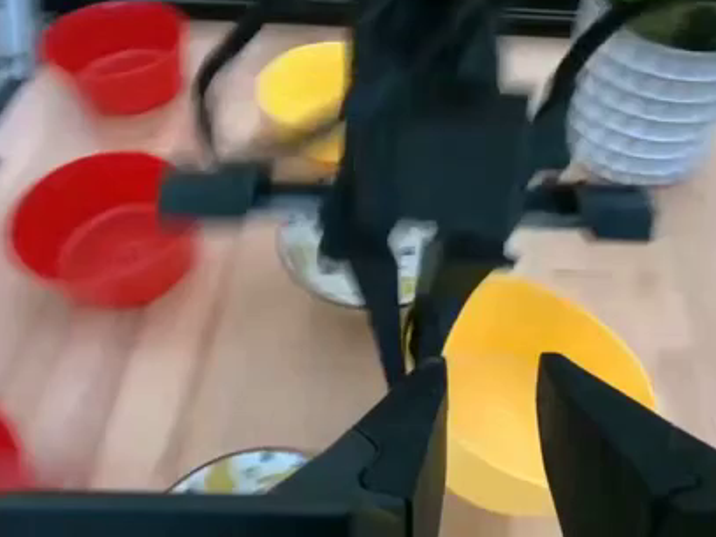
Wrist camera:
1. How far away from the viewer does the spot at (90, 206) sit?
44.1 cm
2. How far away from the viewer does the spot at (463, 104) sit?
16.6 cm
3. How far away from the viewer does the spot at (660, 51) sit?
35.7 cm
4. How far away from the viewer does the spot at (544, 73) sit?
54.9 cm
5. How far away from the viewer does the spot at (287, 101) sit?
48.5 cm
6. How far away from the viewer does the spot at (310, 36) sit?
60.4 cm
